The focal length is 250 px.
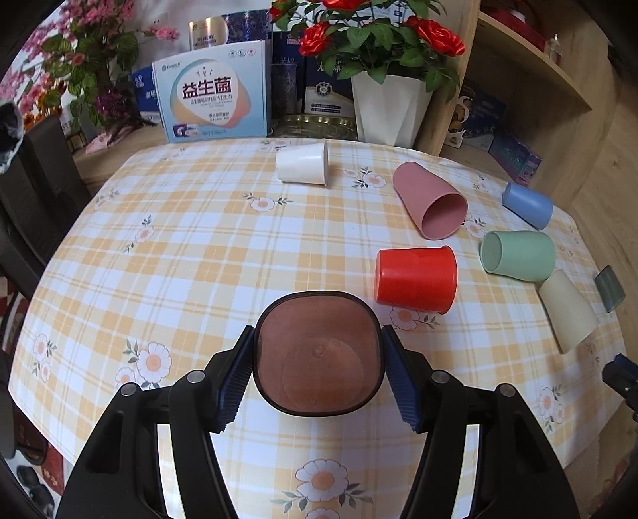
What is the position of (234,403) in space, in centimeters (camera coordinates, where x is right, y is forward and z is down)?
(-3.0, 7.5, 5.0)

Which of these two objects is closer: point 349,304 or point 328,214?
point 349,304

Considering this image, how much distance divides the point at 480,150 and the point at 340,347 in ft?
2.796

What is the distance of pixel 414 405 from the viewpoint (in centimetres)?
6.6

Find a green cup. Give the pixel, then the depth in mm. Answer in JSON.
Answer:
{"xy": [518, 256], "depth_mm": 224}

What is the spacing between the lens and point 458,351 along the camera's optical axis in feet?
0.656

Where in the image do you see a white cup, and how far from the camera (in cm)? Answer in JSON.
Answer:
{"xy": [303, 164], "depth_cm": 29.8}

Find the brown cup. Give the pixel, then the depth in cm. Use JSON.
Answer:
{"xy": [319, 353], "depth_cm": 9.9}

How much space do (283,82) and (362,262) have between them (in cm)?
53.5

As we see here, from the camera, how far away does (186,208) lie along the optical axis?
0.970 ft

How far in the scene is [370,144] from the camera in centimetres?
43.2

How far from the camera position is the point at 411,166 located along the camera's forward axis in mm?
303

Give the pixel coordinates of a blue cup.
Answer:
[528, 204]

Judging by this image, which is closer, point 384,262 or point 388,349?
point 388,349

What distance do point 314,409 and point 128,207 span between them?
39.4 cm

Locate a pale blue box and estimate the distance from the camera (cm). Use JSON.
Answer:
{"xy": [211, 94], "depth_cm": 40.5}

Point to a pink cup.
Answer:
(431, 204)

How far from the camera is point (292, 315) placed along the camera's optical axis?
0.364 ft

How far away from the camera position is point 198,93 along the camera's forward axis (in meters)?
0.398

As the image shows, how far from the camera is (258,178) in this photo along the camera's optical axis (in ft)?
1.126

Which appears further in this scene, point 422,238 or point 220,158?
point 220,158

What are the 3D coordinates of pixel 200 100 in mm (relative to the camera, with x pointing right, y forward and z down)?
(-262, 414, -368)

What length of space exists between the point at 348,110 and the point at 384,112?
27.2cm
